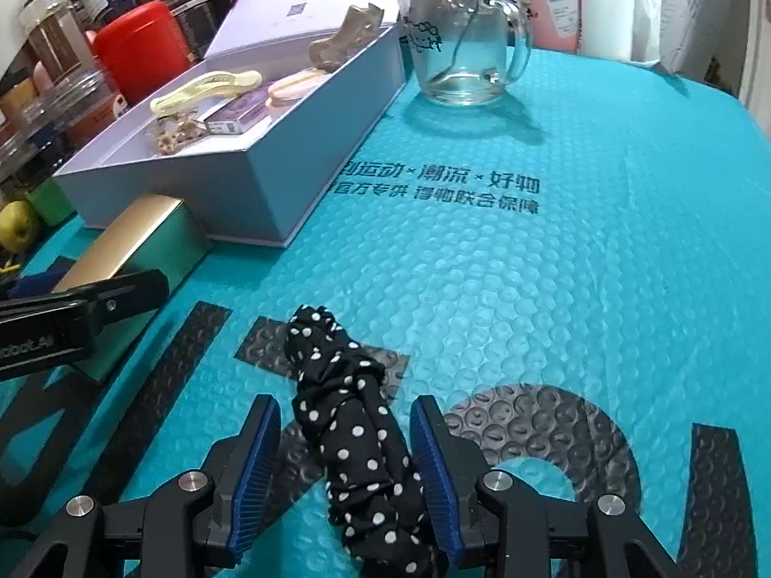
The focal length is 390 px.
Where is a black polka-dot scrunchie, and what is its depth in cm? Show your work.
Location: (353, 440)
Edges: (318, 464), (404, 437)
Size in pixels = √((404 - 318)² + (464 - 437)²) = 90 px
Real size ≈ 2.7 cm
Distance from the camera = focal length · real size / size in pixels = 390 · 2.7 / 90 = 11.7 cm
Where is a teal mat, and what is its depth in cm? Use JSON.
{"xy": [608, 313], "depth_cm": 13.1}
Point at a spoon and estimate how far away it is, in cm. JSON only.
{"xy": [462, 39], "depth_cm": 21.7}
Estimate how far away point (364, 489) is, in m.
0.10
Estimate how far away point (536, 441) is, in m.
0.11
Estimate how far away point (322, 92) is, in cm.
19.5
